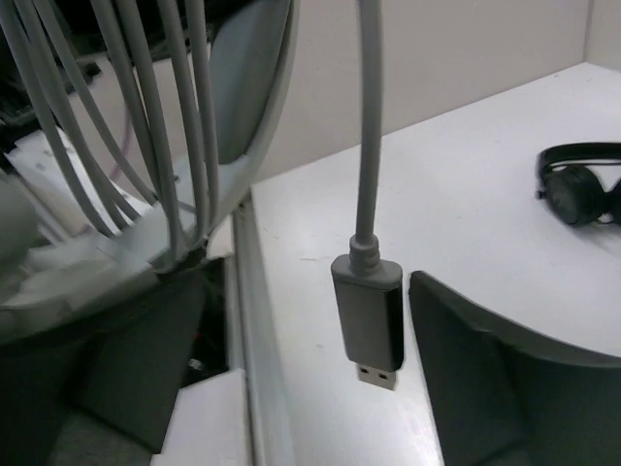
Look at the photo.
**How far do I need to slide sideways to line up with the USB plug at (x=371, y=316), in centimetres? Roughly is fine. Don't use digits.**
Right two centimetres

